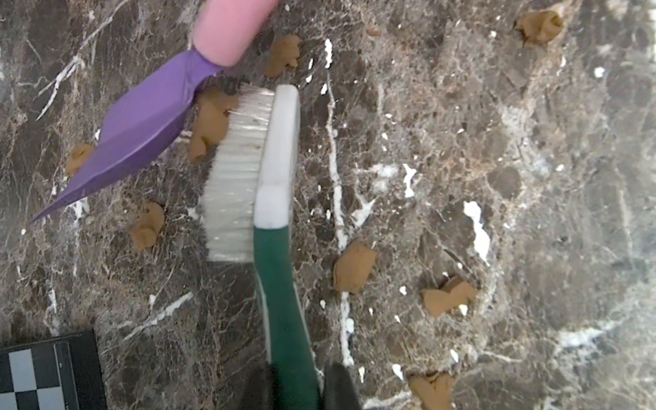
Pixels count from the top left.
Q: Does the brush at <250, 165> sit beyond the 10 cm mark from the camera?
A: Yes
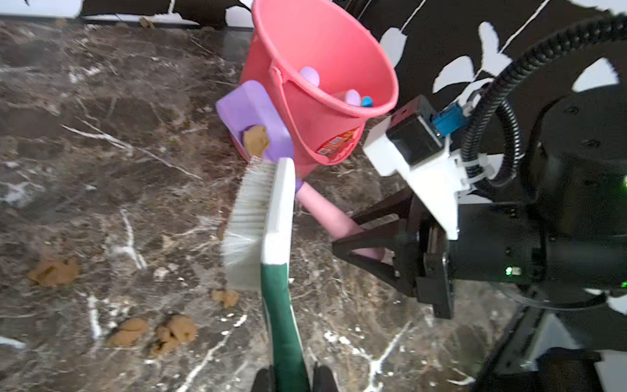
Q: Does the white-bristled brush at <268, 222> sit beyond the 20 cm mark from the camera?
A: No
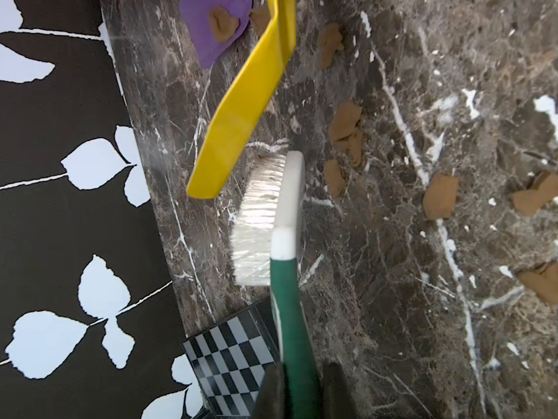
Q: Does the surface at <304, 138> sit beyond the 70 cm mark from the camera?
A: No
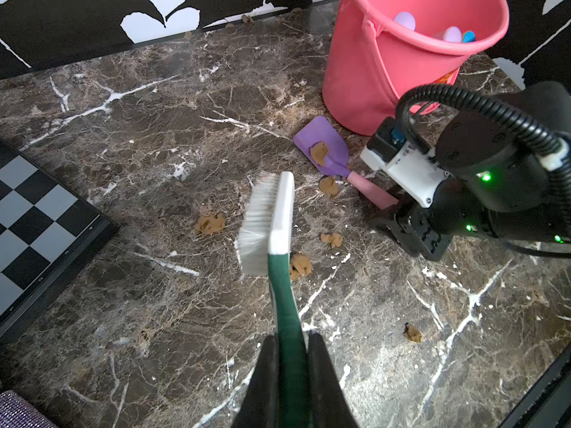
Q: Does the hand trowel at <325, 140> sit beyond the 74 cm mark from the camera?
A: No
